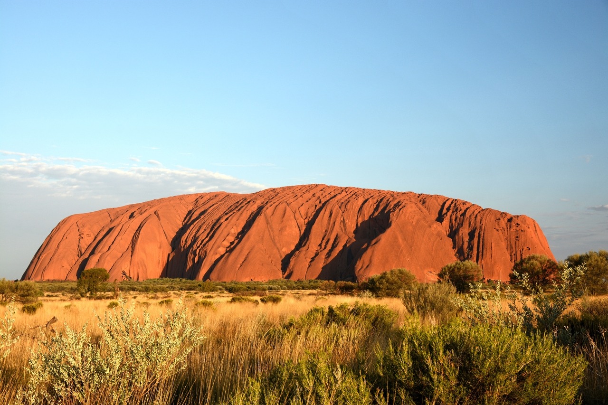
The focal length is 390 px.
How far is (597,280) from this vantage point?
22.3m

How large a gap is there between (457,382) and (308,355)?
4.86ft

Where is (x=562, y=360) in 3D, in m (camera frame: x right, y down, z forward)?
(2.29, 1.40, 3.44)

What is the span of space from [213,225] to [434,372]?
75569 mm

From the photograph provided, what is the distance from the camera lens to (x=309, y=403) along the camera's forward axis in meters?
3.02

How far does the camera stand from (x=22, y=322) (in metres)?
10.0

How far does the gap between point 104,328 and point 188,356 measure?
1.92 metres

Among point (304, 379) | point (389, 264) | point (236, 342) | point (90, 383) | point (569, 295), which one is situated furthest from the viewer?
point (389, 264)

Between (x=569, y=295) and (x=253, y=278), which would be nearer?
(x=569, y=295)

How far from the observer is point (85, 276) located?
1302 inches

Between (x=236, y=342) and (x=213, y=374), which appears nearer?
(x=213, y=374)

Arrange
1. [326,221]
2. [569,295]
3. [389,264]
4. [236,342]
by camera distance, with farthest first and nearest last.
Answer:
[326,221] > [389,264] > [569,295] > [236,342]

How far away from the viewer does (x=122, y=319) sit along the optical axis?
4207 mm

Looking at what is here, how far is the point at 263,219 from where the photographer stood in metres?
72.6

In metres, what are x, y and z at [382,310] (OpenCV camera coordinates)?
(2.01, 2.77, 9.95)

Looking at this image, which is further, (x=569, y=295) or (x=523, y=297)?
(x=569, y=295)

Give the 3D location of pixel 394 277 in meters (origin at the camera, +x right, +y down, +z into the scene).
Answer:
(7.42, 6.15, 32.03)

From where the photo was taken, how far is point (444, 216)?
73.9 metres

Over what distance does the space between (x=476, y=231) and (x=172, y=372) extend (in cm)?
7166

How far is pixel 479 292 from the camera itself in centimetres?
616

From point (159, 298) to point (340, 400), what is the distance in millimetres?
27258

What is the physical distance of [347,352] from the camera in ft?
17.7

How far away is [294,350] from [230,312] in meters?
6.19
